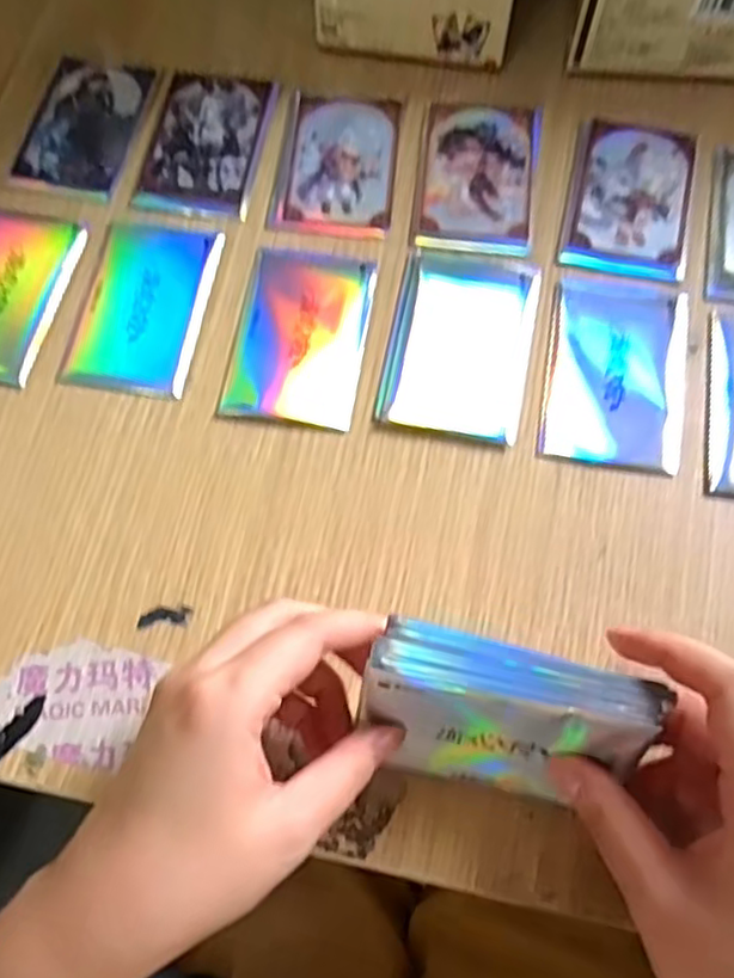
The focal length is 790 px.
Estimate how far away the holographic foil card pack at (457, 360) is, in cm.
36.9
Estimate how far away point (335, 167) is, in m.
0.40
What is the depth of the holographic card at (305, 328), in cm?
37.3
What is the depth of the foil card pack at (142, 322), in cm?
37.9
